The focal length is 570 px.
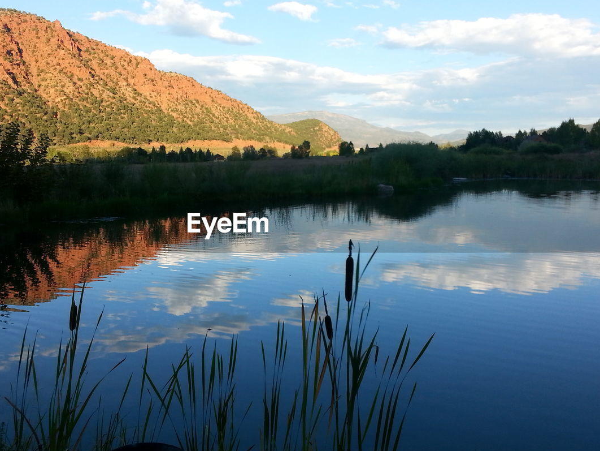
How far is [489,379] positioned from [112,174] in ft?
49.4

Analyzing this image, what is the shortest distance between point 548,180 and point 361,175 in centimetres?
1591

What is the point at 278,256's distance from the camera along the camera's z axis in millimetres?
9411

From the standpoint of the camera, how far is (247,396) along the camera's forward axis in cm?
367

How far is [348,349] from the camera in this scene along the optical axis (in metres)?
1.71

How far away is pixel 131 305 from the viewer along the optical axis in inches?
236

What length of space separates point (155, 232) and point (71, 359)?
34.6 feet

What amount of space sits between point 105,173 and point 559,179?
28809 mm

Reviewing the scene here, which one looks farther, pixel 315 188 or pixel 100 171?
pixel 315 188

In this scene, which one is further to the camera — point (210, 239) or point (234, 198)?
point (234, 198)

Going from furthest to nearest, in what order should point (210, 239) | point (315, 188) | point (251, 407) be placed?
point (315, 188)
point (210, 239)
point (251, 407)

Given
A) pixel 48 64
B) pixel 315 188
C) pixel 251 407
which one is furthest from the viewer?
pixel 48 64

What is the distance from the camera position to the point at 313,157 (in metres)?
43.2

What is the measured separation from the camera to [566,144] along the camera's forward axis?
63499 mm

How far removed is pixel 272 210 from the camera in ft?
56.0

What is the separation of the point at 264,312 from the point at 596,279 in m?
4.63

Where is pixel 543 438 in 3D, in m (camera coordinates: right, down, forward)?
(1.38, 1.20, 3.30)

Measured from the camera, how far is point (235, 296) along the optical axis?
651cm

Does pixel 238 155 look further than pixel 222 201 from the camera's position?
Yes

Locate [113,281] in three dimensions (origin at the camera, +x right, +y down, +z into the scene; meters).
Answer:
(-2.39, 0.71, 7.22)

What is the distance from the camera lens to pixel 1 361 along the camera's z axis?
13.6 ft

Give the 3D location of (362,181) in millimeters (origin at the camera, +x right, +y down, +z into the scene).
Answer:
(2626, -1864, 24293)

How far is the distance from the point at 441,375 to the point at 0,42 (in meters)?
72.5
